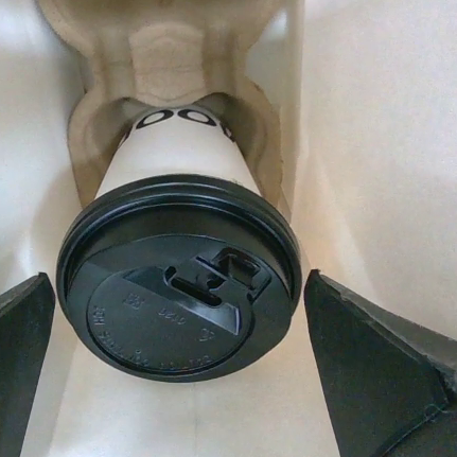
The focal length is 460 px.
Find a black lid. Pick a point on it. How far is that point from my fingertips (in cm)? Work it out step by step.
Where the fingertips would meet: at (178, 284), depth ≈ 15.0 cm
Black lid: at (180, 263), depth ≈ 12.2 cm
Ahead = object depth - fingertip depth = 12.2 - 15.0 = -2.8 cm
Right of the fingertips ≈ 0.1 cm
Down from the fingertips ≈ -0.9 cm
Total distance = √(ahead² + right² + down²) = √((-2.8)² + 0.1² + (-0.9)²) = 2.9 cm
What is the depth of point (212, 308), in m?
0.129
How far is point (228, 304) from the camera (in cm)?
13.0
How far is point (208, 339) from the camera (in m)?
0.135
